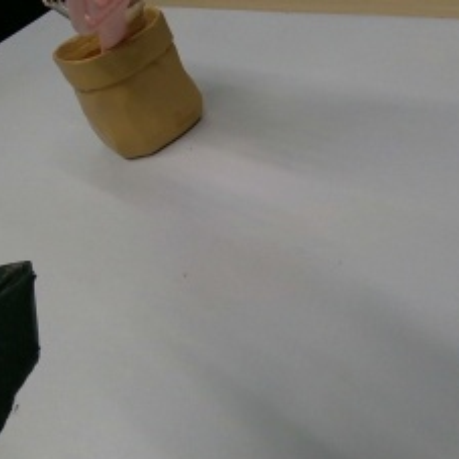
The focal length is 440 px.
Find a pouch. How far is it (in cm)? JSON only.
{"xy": [128, 83], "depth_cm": 27.7}
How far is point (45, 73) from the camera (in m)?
0.489
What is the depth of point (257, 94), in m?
0.332
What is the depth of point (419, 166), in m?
0.235
